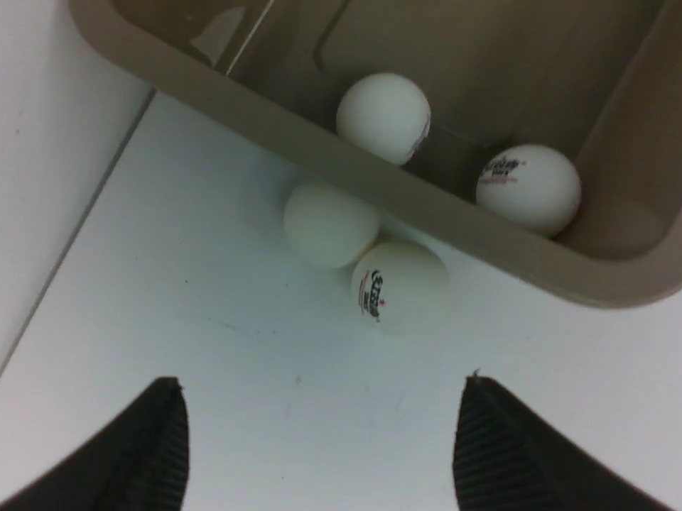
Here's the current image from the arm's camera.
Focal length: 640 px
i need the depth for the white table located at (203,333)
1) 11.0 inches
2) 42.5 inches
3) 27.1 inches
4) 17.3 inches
1)
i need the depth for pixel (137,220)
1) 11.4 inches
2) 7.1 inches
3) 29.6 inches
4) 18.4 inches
1)
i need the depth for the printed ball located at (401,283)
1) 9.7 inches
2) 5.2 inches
1)
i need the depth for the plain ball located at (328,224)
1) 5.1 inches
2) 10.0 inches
2)
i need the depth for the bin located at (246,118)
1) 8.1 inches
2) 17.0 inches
1)
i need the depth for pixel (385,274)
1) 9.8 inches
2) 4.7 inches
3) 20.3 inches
1)
